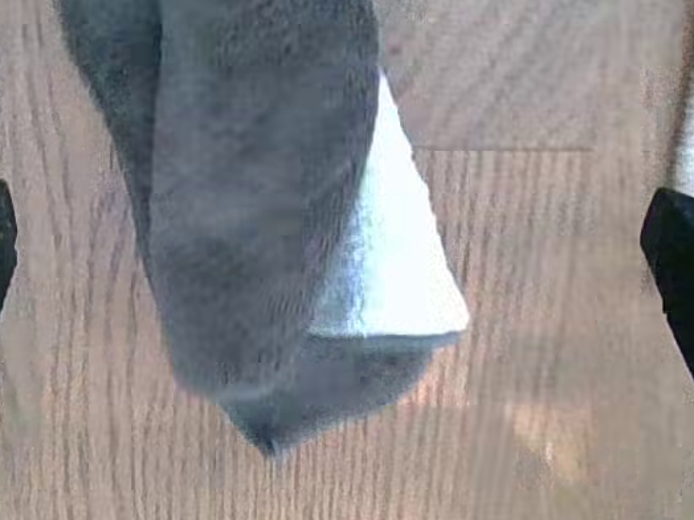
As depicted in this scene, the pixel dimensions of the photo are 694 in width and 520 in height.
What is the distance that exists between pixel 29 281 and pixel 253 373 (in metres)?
0.09

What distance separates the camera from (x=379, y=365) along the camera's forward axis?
0.918ft

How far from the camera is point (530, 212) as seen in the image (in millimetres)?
291

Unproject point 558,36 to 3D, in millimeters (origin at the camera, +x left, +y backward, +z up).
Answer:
(-63, -268, 67)

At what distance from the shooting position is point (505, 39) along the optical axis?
266mm

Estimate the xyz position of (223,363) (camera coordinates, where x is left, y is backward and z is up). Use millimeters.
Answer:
(36, -242, -29)

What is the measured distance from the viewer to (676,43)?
0.27m

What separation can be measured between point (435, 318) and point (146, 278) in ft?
0.29

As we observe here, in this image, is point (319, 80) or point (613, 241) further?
point (613, 241)

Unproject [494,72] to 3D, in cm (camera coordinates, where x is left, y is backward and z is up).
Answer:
(-4.4, -27.0, 5.7)

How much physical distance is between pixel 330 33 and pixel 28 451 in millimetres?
182

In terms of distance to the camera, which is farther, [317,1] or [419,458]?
[419,458]

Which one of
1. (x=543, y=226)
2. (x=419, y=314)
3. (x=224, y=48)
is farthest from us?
(x=543, y=226)

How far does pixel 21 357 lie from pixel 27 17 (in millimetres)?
113

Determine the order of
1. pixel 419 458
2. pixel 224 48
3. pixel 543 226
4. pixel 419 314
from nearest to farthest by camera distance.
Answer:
pixel 224 48 → pixel 419 314 → pixel 543 226 → pixel 419 458

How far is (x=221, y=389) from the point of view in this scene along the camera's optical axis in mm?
242

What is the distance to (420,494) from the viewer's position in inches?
13.06

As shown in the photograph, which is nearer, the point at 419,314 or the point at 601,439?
the point at 419,314

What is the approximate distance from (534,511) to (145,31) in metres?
0.23

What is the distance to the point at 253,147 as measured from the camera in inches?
9.07

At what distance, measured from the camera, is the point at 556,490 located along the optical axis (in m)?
0.34

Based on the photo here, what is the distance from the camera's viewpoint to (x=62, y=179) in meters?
0.26

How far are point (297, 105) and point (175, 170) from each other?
37 millimetres
